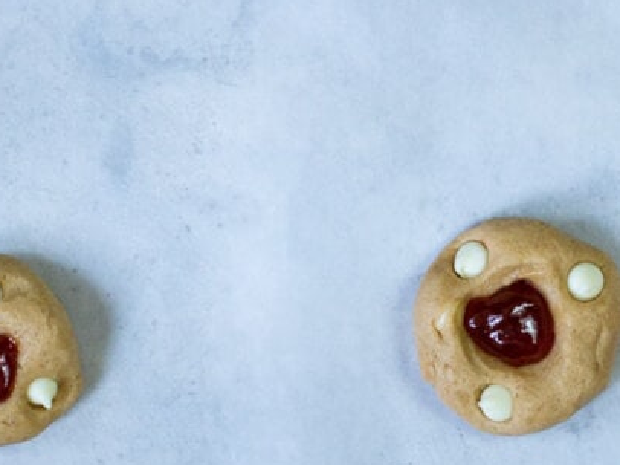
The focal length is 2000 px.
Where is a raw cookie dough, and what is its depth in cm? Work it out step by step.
Position in the image: (518, 325)
Opposite edges: (454, 412), (581, 240)
Span in the image = √((581 − 454)² + (412 − 240)²) = 214 px
Physical span ≈ 6.2 cm
Depth = focal length × physical span ÷ span in the image = 2000 × 6.2 ÷ 214 = 57.9 cm
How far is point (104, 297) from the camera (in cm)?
59.7
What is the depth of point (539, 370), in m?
0.59
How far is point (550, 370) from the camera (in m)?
0.59
